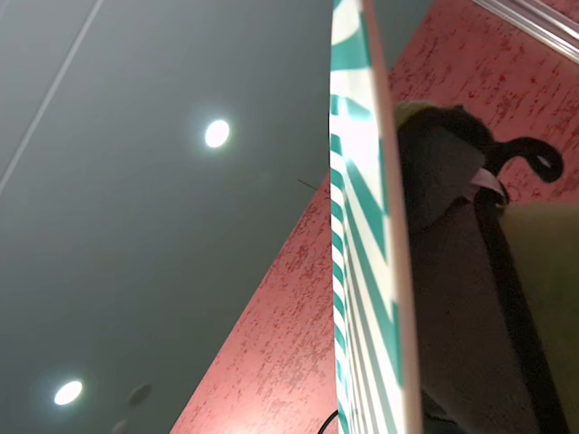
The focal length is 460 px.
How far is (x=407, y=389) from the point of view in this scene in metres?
0.064

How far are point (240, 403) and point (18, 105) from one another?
123.9 cm

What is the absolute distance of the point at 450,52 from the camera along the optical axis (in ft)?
2.455

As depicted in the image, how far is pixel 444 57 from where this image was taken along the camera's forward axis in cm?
75.1

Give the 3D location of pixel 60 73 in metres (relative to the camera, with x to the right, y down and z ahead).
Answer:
(-0.662, -0.393, 1.713)

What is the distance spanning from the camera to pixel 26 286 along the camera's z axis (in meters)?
2.035

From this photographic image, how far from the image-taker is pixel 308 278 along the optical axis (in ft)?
2.632

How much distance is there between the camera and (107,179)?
2045mm

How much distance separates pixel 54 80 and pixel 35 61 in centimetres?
7.6

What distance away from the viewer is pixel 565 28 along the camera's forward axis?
64.4 cm

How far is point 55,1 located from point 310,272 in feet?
3.998

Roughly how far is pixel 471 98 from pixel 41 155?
152.9 centimetres

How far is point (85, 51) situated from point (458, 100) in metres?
1.367

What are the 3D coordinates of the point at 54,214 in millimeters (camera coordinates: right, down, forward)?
(-812, 11, 1963)

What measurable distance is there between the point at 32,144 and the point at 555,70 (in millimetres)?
1621

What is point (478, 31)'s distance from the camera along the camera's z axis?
2.403 ft

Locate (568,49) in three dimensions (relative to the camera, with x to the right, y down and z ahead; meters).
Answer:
(0.425, -0.243, 0.652)

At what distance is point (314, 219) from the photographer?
81.2 cm
